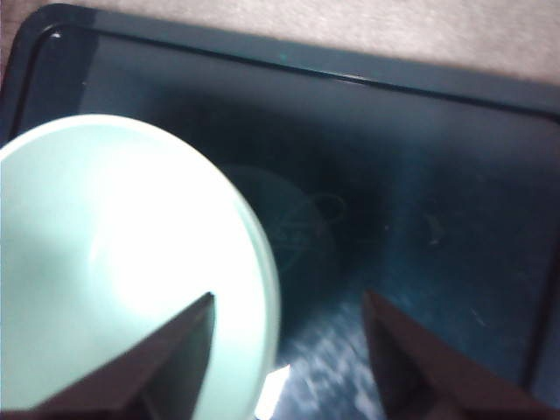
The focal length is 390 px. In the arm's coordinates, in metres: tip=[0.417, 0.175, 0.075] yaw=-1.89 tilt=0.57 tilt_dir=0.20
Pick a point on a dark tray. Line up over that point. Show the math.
Dark tray: at (399, 178)
Spot straight below the gripper: (290, 303)
Error right in the picture ≈ 0.034 m
Error up in the picture ≈ 0.045 m
Picture right, in the arm's axes = (cos(yaw), sin(yaw)) = (cos(-1.89), sin(-1.89)) = (-0.314, -0.949)
Picture up, in the arm's axes = (-sin(yaw), cos(yaw)) = (0.949, -0.314)
Move = error right * picture right + error up * picture up = 0.034 * (-0.314, -0.949) + 0.045 * (0.949, -0.314) = (0.032, -0.046) m
New position = tip + move = (0.417, 0.175) + (0.032, -0.046) = (0.449, 0.129) m
Distance to move = sqrt(0.032^2 + (-0.046)^2) = 0.056 m
Lined up already (within 0.02 m)? 0.056 >= 0.02, so no
